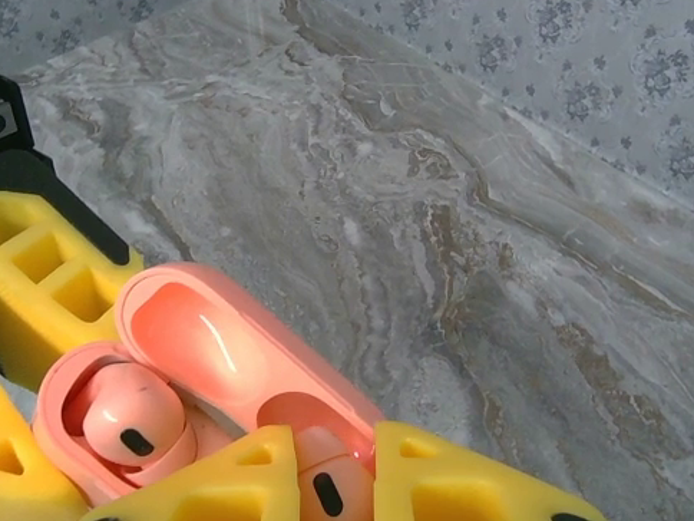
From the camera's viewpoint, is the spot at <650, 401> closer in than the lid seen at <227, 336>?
No.
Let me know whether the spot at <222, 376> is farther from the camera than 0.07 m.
Yes.
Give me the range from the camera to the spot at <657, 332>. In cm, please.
45.9
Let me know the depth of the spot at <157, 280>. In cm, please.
9.0
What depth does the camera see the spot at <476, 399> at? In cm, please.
41.9
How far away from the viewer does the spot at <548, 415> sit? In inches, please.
16.3
